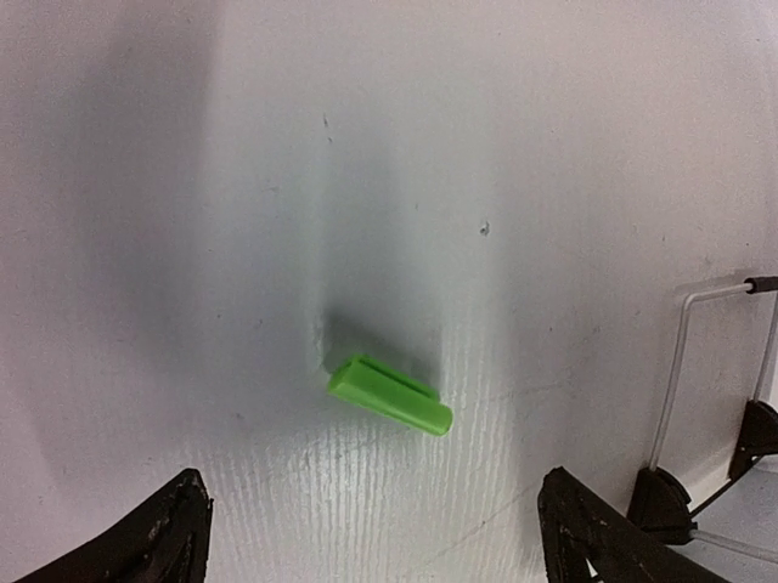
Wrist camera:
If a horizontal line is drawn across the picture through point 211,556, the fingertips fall above it.
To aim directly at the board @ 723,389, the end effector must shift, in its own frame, down.
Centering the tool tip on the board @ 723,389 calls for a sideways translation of 24 centimetres to the right.
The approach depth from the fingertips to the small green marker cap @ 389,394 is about 3 centimetres.
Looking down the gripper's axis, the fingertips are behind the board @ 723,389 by 10 centimetres.
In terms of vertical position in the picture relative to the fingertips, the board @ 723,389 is further up.
